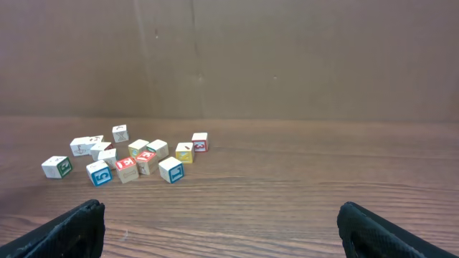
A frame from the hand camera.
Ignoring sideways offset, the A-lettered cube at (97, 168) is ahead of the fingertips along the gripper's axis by 26.2 centimeters.
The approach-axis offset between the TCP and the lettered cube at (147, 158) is 29.0 centimeters.
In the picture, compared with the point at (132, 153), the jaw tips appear lower.
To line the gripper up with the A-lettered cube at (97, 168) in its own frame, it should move 22.7 centimeters to the left and 15.9 centimeters down.
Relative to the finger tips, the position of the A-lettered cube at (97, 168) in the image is higher.
